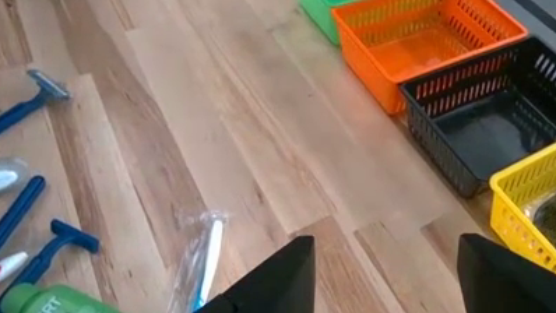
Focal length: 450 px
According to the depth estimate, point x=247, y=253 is 338 mm from the camera.
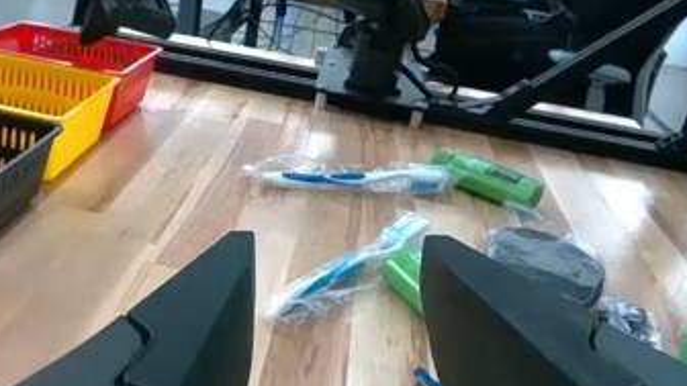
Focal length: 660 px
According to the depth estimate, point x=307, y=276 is 416 mm from the camera.
